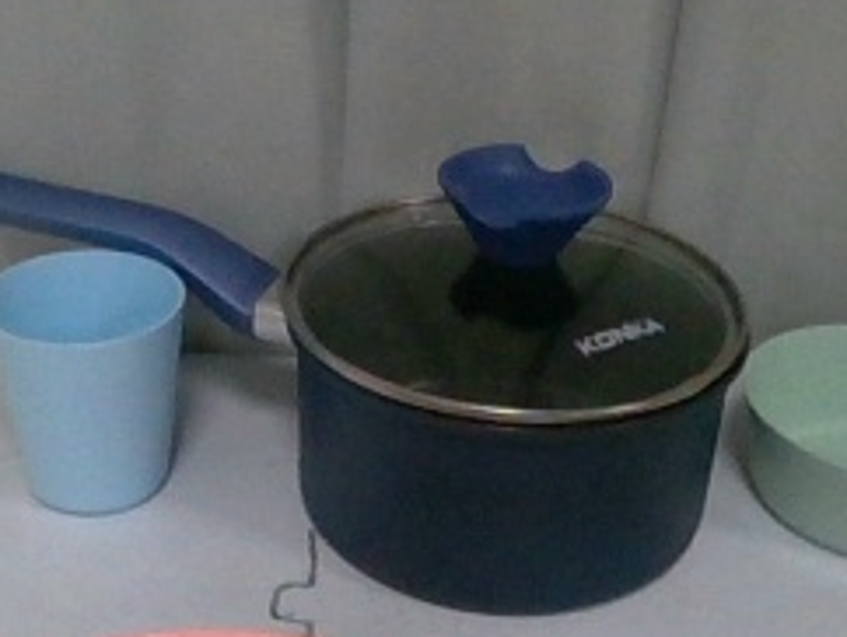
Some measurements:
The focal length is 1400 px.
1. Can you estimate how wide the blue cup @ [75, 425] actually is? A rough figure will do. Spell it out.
six centimetres
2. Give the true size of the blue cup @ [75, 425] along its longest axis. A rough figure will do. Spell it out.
ten centimetres
